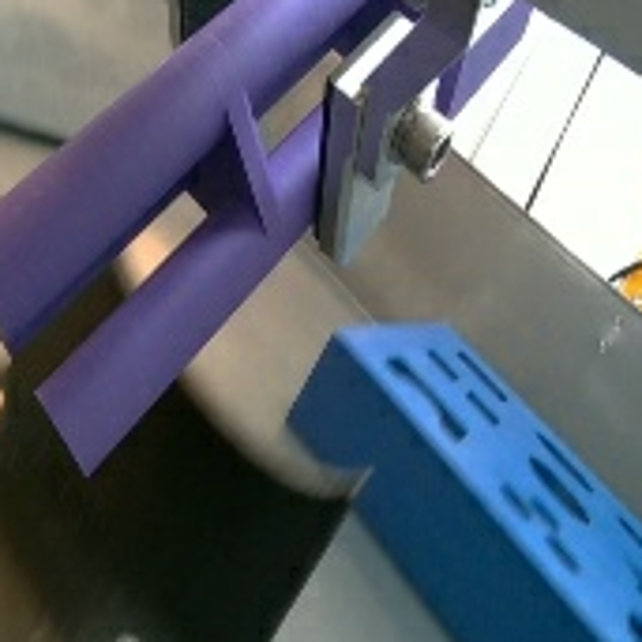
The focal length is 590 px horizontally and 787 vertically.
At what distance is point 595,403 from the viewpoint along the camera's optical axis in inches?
20.89

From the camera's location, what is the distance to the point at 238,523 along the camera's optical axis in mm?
166

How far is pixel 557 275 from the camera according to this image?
21.66 inches

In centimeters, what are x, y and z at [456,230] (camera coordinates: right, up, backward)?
(12.8, 6.6, -57.9)

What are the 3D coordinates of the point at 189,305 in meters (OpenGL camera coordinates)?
(-0.023, 0.002, -0.100)

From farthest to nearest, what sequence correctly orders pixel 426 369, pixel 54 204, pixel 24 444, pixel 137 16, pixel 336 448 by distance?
1. pixel 137 16
2. pixel 426 369
3. pixel 336 448
4. pixel 24 444
5. pixel 54 204

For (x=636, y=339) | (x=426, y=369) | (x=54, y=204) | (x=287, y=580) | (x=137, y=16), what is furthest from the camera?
(x=636, y=339)

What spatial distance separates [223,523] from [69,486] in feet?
0.186

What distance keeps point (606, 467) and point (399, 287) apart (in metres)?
0.207

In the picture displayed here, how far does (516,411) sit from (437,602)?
7.68 inches

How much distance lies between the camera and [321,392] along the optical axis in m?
0.324

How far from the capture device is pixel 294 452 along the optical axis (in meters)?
0.317

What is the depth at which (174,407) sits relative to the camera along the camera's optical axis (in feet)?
0.579

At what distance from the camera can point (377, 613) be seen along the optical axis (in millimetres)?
268

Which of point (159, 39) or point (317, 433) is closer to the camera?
point (317, 433)

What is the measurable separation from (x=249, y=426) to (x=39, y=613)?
0.158m

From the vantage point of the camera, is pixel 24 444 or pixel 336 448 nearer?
pixel 24 444

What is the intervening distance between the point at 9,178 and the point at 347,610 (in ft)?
0.804

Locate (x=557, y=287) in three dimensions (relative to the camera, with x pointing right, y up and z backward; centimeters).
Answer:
(20.8, 2.4, -54.9)

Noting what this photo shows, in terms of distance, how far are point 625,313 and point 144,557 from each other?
1.556 ft

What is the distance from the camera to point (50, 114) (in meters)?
0.369

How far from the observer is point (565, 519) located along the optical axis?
0.350 m

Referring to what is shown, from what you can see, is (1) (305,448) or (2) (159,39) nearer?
(1) (305,448)
